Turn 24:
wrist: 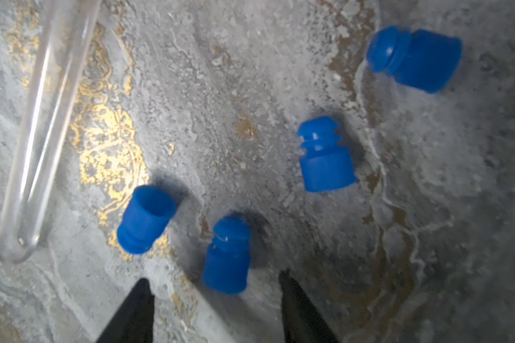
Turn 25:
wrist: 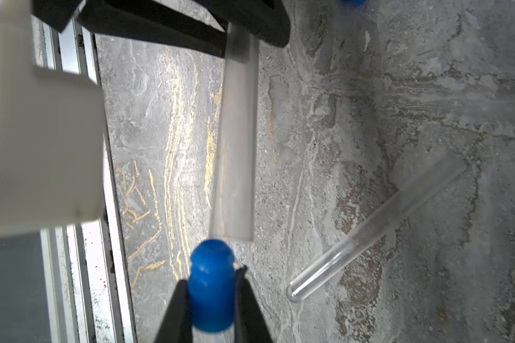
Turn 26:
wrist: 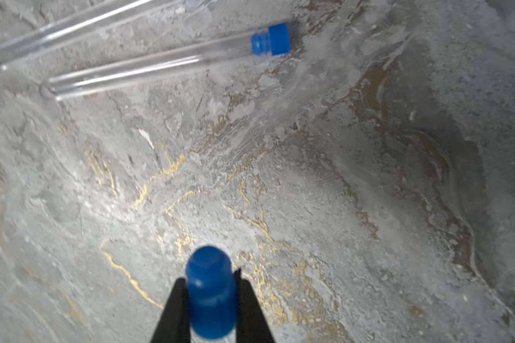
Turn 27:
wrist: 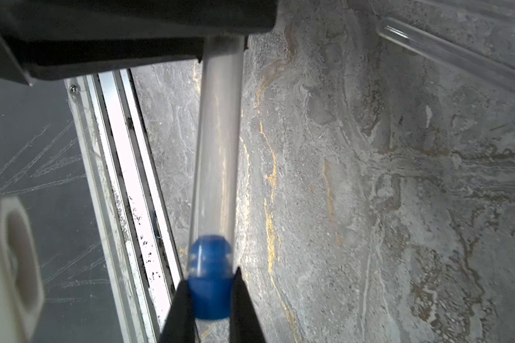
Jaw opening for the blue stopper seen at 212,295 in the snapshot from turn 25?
The real width of the blue stopper seen at 212,295 in the snapshot from turn 25 is roughly 14 mm.
